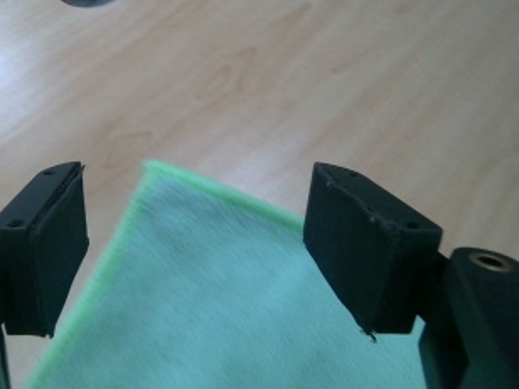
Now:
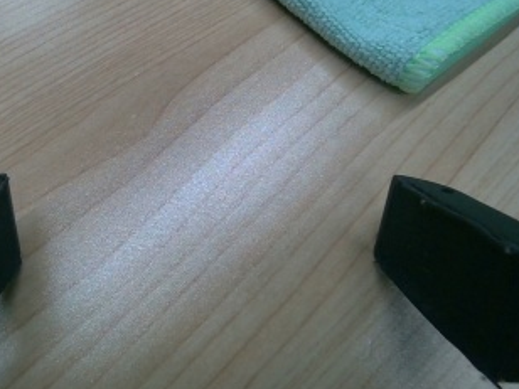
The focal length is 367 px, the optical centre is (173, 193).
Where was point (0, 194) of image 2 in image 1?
on the gripper
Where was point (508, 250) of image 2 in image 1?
on the gripper
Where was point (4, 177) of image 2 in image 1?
on the gripper
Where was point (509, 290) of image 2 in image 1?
on the gripper
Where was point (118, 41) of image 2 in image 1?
out of view
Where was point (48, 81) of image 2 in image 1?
out of view
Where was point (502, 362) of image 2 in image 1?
on the gripper
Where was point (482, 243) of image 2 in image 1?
on the gripper
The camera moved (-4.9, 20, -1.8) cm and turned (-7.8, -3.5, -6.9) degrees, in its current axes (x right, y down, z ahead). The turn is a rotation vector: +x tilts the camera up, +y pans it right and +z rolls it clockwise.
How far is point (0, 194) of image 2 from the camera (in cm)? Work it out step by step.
Match in image 1: it moves with the camera, so can't triangulate
Depth by eye ≈ 7.6 cm
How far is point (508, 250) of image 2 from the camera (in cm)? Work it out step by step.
Match in image 1: it moves with the camera, so can't triangulate
Depth by eye ≈ 5.6 cm
